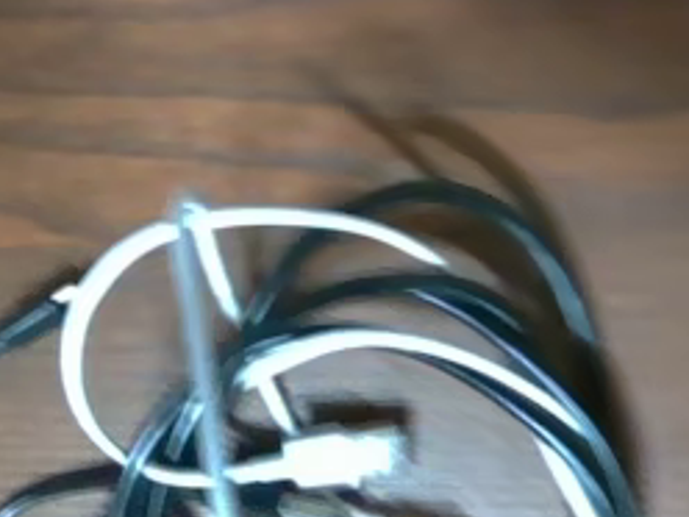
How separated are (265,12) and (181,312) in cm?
7.2

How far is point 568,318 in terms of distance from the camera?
0.650 feet

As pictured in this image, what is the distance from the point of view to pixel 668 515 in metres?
0.20

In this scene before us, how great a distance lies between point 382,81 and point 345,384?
0.224 feet

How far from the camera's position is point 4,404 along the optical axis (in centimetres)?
22.4

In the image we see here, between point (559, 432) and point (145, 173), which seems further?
point (145, 173)

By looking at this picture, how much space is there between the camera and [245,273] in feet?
0.69

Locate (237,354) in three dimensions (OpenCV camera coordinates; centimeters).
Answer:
(-2.5, 2.2, 20.3)

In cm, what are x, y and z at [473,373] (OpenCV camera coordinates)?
(2.6, 2.4, 19.1)

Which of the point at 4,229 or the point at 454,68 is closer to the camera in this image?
the point at 454,68

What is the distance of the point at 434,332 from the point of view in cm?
20.3

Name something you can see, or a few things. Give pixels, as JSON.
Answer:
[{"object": "white cable", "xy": [76, 354]}]

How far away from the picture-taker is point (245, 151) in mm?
210

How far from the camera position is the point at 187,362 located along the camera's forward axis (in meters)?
0.21

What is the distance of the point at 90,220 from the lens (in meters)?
0.22

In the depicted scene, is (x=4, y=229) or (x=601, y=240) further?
(x=4, y=229)

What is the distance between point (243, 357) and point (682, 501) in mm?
99

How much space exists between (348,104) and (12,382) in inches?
4.31
